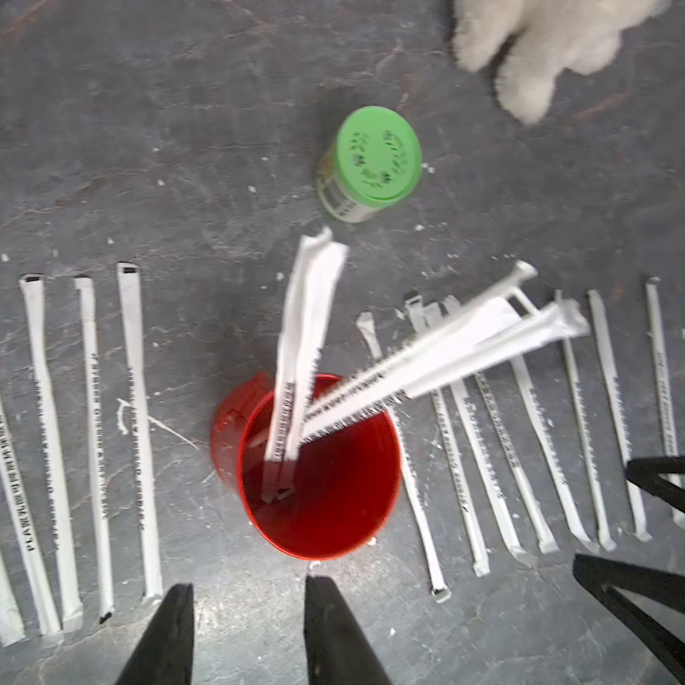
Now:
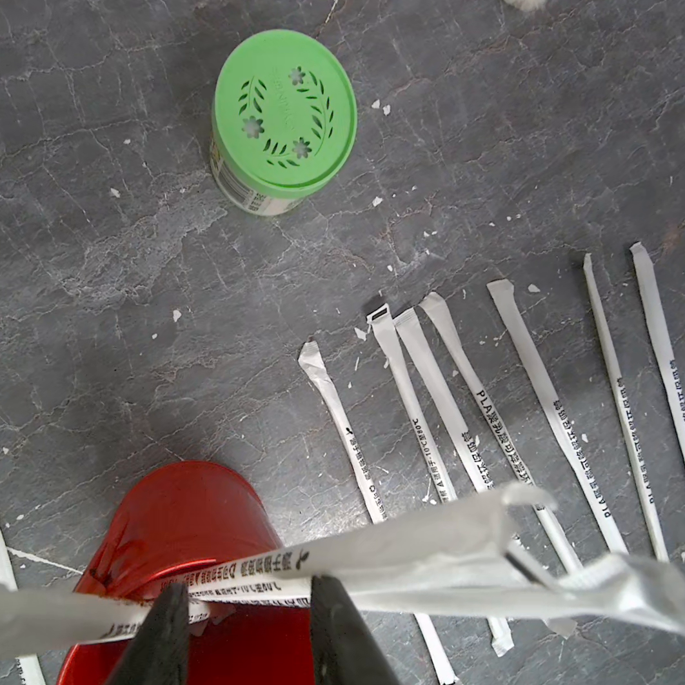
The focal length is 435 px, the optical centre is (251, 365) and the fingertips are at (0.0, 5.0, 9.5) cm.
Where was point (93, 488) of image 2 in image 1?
[208, 384]
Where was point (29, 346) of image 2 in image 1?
[183, 277]
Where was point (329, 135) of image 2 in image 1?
[402, 173]
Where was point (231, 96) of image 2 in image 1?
[346, 139]
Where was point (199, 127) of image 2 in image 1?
[310, 158]
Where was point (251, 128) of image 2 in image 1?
[356, 160]
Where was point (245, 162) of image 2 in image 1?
[351, 179]
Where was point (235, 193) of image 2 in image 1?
[332, 202]
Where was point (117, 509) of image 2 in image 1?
[223, 402]
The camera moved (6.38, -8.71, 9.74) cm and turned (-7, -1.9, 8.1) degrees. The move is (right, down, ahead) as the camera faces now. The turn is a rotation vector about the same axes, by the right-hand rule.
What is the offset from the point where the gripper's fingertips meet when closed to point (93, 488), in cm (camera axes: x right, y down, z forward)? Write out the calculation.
Same point in image 1: (208, 384)
Lens distortion: small
With the camera's turn undone = (208, 384) rotated by (7, 1.9, -8.1) degrees = (222, 336)
Parallax in y = 336 - 488 = -152 px
Pixels from centre = 336 - 365 = -29 px
Depth = (focal length * move down - pixels from centre * move ahead) / parallax = (435 * (-8.71) - (-29) * 9.74) / (-152) = (-3788.85 - (-282.46)) / (-152) = -3506.39 / (-152) = 23.1 cm
Right of the camera ≈ -8.4 cm
Down from the camera ≈ 6.1 cm
Offset = (right, down, depth) - fingertips = (-8.4, 6.1, 23.1) - (0.0, 5.0, 9.5) = (-8.4, 1.1, 13.6) cm
Would the fingertips close on that exact spot? no
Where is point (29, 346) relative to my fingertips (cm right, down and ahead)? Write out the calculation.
Same point in image 1: (183, 277)
Lens distortion: small
With the camera's turn undone = (183, 277) rotated by (7, 1.9, -8.1) degrees = (180, 231)
Parallax in x = 180 - 29 = 151 px
Pixels from centre = 180 - 251 = -71 px
Depth = (focal length * move right - pixels from centre * move ahead) / parallax = (435 * 6.38 - (-71) * 9.74) / 151 = (2775.3 - (-691.54)) / 151 = 3466.84 / 151 = 23.0 cm
Right of the camera = (x - centre x) * depth / focal length = (29 - 251) * 23.0 / 435 = -11.7 cm
Down from the camera = (y - centre y) * depth / focal length = (346 - 365) * 23.0 / 435 = -1.0 cm
Offset = (right, down, depth) - fingertips = (-11.7, -1.0, 23.0) - (0.0, 5.0, 9.5) = (-11.7, -6.0, 13.5) cm
Would the fingertips close on that exact spot? no
